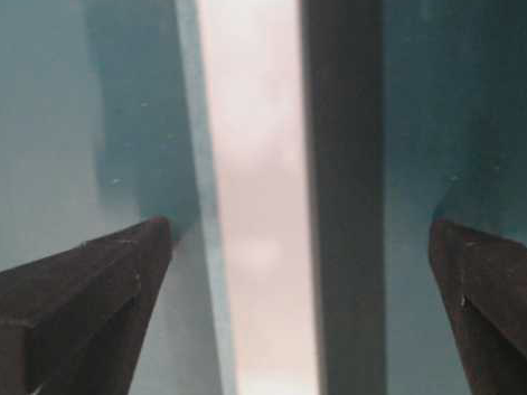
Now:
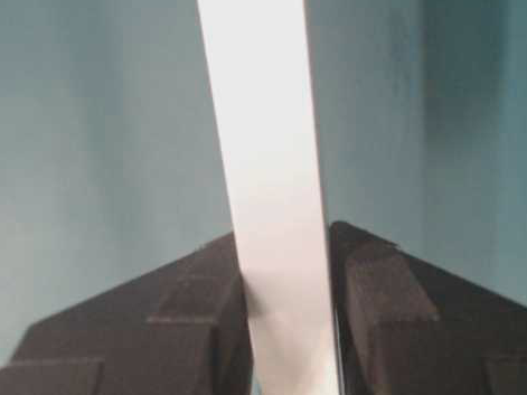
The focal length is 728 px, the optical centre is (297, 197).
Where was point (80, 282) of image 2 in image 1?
out of view
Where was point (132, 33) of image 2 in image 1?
[1, 135]
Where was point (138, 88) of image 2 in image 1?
[15, 231]
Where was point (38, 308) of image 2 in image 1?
out of view
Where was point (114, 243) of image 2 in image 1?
out of view
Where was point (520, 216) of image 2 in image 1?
out of view
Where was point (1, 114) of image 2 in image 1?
out of view
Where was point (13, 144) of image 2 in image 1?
out of view
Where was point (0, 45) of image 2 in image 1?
out of view
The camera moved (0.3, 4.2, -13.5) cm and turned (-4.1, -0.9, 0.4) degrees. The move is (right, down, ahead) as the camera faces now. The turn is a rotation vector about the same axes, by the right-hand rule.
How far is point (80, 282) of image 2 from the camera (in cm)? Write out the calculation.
In image 1: out of view, so can't triangulate
Depth: about 35.4 cm
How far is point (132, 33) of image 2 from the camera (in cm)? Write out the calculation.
In image 1: (1, 135)
Lens distortion: small
With the camera's turn undone = (1, 135) rotated by (4.1, 0.9, -0.4) degrees = (11, 85)
Shift in x = 11 - 132 = -121 px
Pixels from centre = 11 - 297 = -286 px
Depth = (focal length * move right - pixels from centre * move ahead) / shift = (728 * 0.3 - (-286) * (-13.5)) / (-121) = (218.4 - 3861) / (-121) = -3642.6 / (-121) = 30.1 cm
